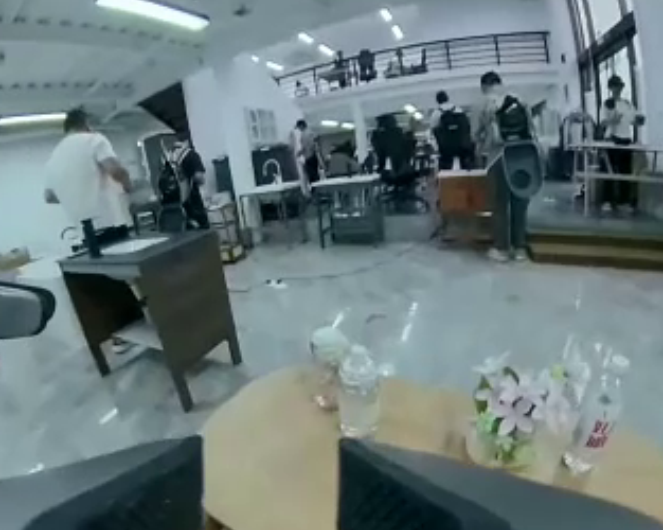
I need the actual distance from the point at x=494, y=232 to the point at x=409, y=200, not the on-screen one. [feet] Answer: Approx. 4.8 feet
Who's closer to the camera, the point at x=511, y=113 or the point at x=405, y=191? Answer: The point at x=511, y=113
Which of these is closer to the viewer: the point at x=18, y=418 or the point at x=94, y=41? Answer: The point at x=18, y=418
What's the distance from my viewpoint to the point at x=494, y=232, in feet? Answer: Approx. 9.5 feet
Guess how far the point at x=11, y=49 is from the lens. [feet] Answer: Approx. 6.5 feet
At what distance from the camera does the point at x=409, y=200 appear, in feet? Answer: Approx. 13.7 feet
